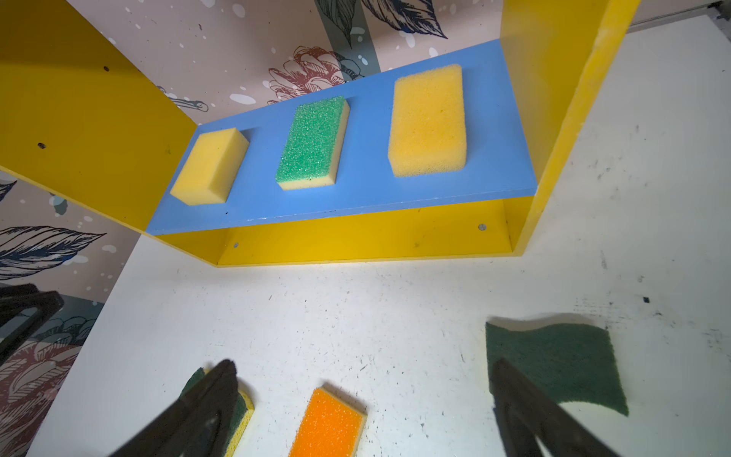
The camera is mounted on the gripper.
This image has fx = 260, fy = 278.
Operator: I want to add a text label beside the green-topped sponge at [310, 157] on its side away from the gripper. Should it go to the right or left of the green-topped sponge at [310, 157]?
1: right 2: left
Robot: 2: left
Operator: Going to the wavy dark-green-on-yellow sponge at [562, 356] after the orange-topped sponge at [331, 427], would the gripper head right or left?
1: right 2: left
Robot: 1: right
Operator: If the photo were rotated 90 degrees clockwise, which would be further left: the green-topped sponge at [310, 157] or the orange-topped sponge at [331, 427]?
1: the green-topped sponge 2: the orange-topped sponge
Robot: 2: the orange-topped sponge
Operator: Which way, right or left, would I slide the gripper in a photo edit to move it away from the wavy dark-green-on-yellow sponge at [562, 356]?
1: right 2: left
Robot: 2: left
